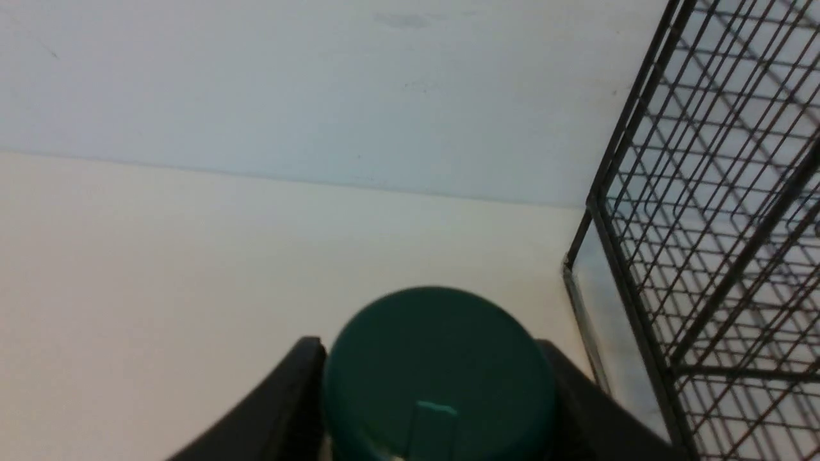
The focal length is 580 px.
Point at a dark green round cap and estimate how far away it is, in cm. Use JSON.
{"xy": [439, 383], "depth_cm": 8.9}
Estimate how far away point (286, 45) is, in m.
0.253
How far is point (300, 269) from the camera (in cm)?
25.8
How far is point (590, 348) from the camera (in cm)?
25.0
